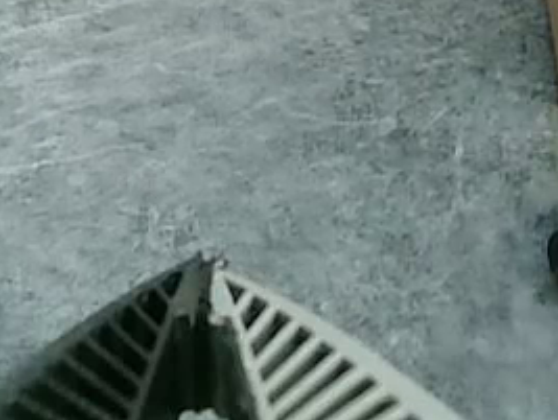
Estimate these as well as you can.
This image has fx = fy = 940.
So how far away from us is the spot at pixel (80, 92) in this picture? 8 inches, roughly.
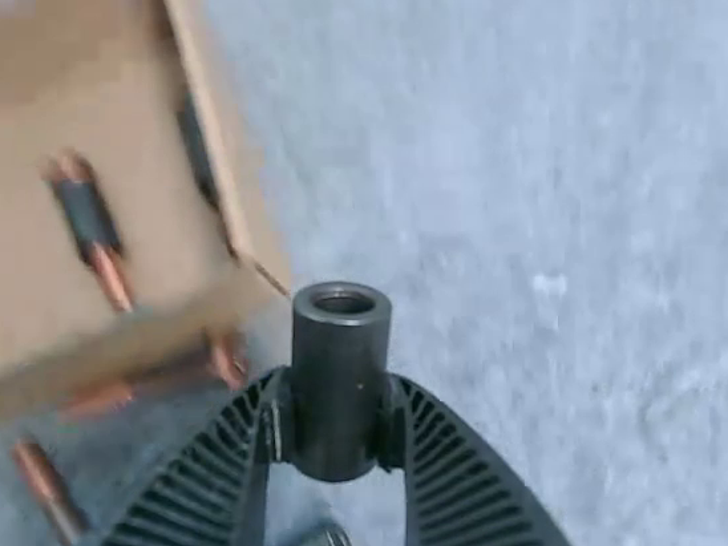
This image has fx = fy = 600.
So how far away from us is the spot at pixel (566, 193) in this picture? 9 inches, roughly.
